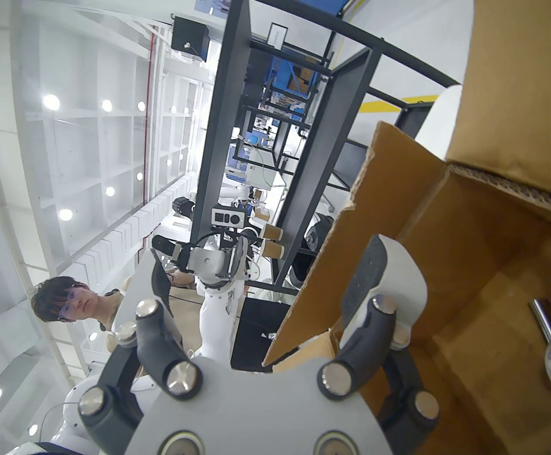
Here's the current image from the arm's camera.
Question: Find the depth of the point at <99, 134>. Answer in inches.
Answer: 148.0in

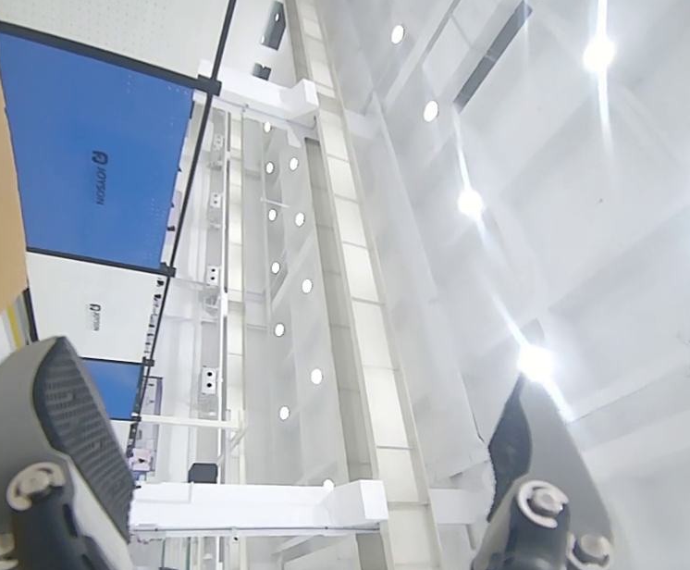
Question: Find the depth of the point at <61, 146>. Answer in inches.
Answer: 91.9in

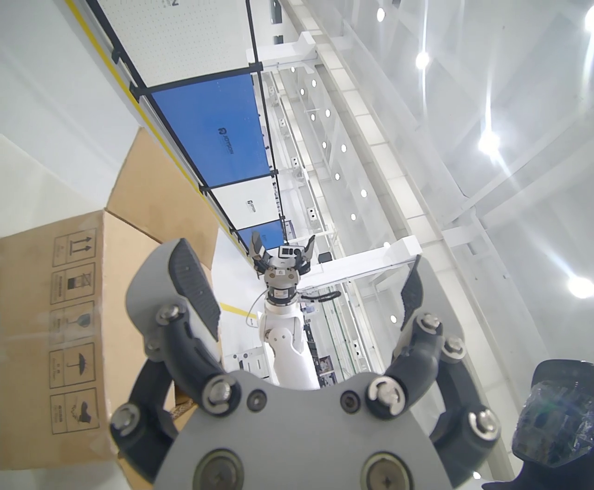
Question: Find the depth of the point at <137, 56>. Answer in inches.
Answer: 63.5in

